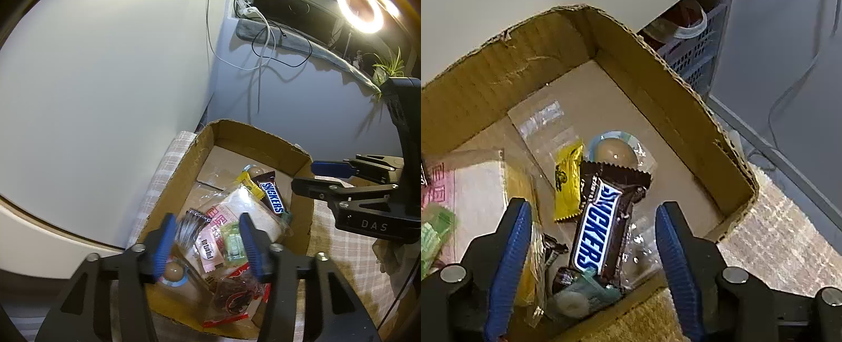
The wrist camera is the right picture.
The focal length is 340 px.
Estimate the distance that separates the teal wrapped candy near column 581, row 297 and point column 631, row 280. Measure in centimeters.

Approximately 3.3cm.

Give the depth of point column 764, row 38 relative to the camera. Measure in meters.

Roughly 0.616m.

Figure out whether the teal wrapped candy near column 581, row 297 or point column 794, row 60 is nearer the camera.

That's the teal wrapped candy near column 581, row 297.

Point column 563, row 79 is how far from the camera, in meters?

It's roughly 0.243m from the lens.

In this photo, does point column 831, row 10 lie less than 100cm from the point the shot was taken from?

Yes.

